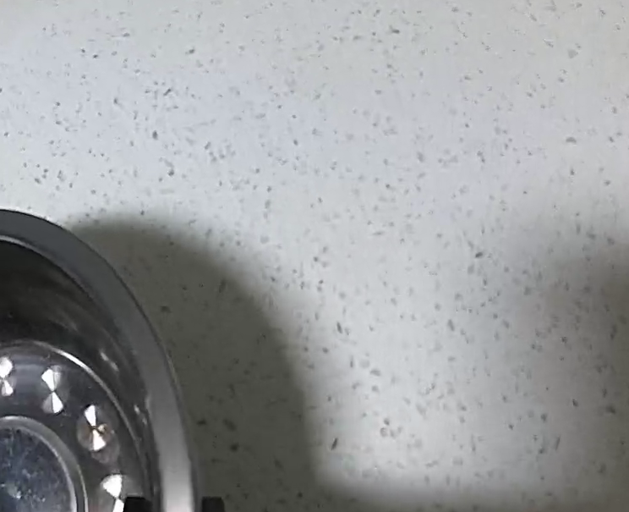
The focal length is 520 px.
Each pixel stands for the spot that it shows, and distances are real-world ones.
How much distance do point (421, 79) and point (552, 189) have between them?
6.3 cm

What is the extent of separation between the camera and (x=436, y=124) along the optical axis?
18.2 cm

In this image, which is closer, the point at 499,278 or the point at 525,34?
the point at 499,278

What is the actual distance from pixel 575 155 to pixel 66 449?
20.3 centimetres

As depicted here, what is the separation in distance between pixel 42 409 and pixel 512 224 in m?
0.167

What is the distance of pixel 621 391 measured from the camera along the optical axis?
0.136 meters

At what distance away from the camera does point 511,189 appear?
167 millimetres

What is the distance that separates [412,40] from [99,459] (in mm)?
197

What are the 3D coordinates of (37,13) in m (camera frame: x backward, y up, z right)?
(-0.265, 0.159, -0.153)

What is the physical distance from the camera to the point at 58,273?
0.418 ft

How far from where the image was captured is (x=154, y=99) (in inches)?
8.21

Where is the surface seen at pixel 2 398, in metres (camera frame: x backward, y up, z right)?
(-0.152, -0.047, -0.108)

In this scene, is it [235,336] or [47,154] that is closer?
[235,336]

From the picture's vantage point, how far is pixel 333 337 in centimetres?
15.4

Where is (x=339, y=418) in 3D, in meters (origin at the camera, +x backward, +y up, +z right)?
(-0.144, -0.045, 0.008)

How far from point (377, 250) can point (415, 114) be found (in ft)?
0.188

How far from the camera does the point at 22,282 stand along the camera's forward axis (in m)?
0.140

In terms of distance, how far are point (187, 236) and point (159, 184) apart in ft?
0.090

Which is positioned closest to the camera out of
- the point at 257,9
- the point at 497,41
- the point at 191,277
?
the point at 191,277

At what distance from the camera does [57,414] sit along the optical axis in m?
0.149

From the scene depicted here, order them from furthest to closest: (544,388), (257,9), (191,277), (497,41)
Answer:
(257,9) > (497,41) > (191,277) > (544,388)

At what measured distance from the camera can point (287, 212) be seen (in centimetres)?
17.5
